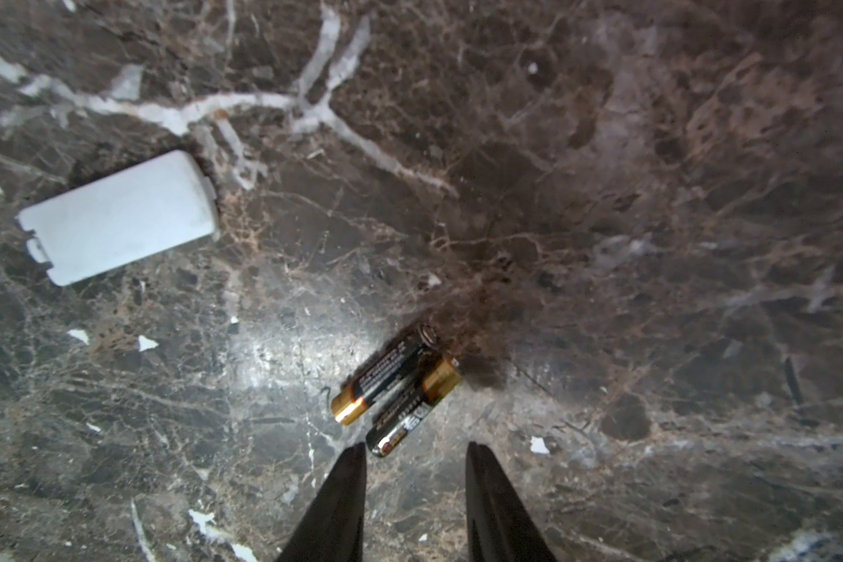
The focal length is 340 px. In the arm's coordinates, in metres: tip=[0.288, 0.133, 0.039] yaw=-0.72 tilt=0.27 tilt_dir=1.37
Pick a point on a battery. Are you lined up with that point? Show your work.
Battery: at (389, 367)
Where the gripper would land: (416, 424)
Error right in the picture: about -0.009 m
Error up in the picture: about 0.018 m
Picture right, in the arm's axes = (cos(yaw), sin(yaw)) = (cos(-0.72), sin(-0.72)) = (0.752, -0.659)
Picture up, in the arm's axes = (-sin(yaw), cos(yaw)) = (0.659, 0.752)
Move = error right * picture right + error up * picture up = -0.009 * (0.752, -0.659) + 0.018 * (0.659, 0.752) = (0.005, 0.019) m
Goal = tip + move = (0.288, 0.133) + (0.005, 0.019) = (0.293, 0.152) m
Length of the move = sqrt(0.005^2 + 0.019^2) = 0.01965 m
Lined up (within 0.02 m)? 0.01965 < 0.02, so yes
